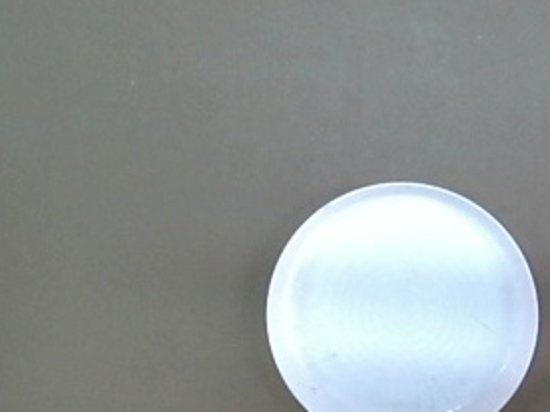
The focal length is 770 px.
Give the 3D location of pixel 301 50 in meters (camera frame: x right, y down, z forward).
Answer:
(0.020, -0.106, 0.538)

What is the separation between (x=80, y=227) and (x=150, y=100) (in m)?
0.104

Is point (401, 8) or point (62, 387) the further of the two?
point (62, 387)

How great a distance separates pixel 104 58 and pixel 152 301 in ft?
0.567

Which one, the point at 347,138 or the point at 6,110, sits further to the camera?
the point at 6,110

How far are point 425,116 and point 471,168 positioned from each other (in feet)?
0.155

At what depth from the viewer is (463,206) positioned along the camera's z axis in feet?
1.649

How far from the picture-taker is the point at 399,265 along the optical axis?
1.728ft

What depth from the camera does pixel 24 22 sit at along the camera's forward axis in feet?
1.907

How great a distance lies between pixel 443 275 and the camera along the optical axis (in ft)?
1.708

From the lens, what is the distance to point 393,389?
53.3 centimetres

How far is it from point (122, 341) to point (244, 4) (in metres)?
0.253

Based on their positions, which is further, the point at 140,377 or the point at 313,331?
the point at 140,377

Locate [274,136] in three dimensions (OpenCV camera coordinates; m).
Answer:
(0.001, -0.048, 0.546)

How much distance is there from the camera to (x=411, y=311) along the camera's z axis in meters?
0.527

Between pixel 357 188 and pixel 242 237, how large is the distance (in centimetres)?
8.9

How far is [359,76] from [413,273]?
0.140 m

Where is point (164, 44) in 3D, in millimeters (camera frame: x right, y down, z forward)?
(-73, -111, 560)

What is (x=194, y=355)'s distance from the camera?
568 millimetres

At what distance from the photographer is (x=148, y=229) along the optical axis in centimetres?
57.0

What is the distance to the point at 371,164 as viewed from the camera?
53.1 cm
